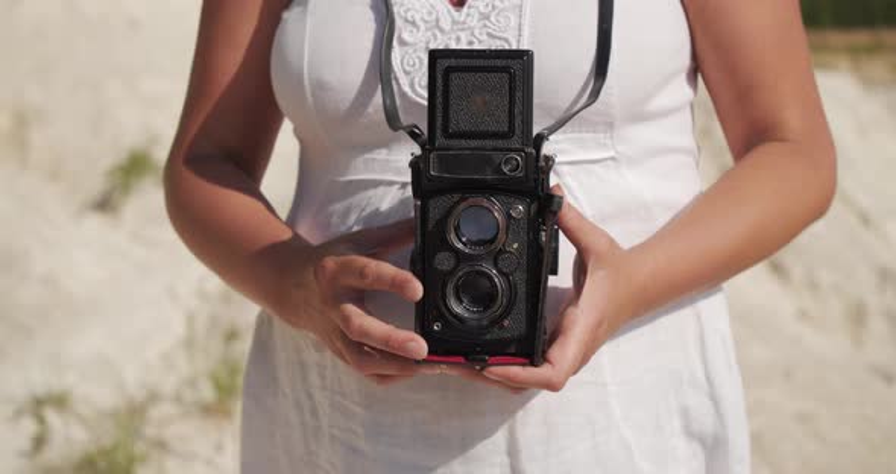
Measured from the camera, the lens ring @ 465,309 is 42.4 inches away.
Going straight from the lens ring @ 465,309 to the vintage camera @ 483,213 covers 2.3 inches.
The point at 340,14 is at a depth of 45.5 inches.
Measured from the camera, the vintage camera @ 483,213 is 41.9 inches away.
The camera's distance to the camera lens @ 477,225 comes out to 42.0 inches.
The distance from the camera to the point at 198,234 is 47.9 inches.
